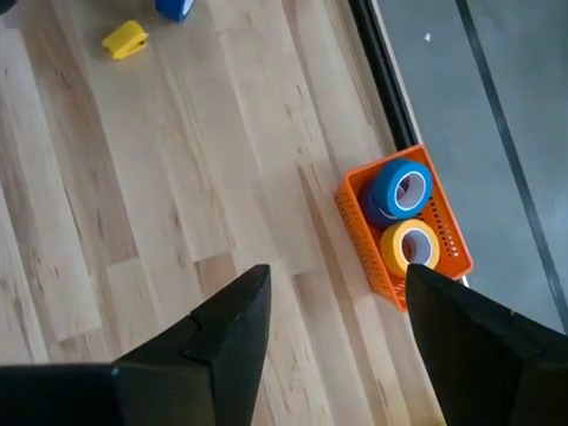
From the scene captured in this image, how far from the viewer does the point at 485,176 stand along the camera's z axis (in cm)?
163.8

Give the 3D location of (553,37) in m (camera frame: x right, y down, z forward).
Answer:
(1.449, -0.947, 1.957)

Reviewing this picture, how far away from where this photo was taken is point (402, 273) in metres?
0.40

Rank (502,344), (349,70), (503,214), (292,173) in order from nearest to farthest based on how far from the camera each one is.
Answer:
(502,344), (292,173), (349,70), (503,214)

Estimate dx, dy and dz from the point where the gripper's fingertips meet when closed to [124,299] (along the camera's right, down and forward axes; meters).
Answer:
(-0.160, 0.060, 0.246)

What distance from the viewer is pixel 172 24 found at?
0.41 metres

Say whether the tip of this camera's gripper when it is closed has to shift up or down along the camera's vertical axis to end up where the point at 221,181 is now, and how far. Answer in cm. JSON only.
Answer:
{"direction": "up", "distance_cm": 5.1}

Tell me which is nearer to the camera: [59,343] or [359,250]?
[59,343]

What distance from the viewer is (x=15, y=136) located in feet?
1.14

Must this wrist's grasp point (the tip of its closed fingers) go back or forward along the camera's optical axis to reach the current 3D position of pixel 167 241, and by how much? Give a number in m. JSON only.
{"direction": "forward", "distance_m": 0.265}

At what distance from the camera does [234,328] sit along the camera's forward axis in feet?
0.23

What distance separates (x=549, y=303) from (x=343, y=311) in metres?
1.71

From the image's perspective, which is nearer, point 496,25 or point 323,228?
point 323,228

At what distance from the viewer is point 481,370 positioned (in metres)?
0.07

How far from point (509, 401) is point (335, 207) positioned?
38.0cm

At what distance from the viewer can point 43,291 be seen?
335mm

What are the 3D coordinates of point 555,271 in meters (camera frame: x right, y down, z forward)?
(1.268, 0.274, 1.700)

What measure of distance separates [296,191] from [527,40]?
2095mm

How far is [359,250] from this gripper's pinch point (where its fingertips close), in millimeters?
328

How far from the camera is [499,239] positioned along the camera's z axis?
160.8 centimetres

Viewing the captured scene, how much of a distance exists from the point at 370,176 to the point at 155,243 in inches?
9.03

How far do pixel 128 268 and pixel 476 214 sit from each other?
155.9cm

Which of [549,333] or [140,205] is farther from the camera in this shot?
[140,205]

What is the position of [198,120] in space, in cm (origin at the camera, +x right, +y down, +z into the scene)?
(-8.7, -9.6, 40.2)

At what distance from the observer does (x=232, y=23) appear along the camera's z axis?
43.1cm

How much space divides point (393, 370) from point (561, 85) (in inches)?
85.87

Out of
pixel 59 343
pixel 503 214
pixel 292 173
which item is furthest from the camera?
pixel 503 214
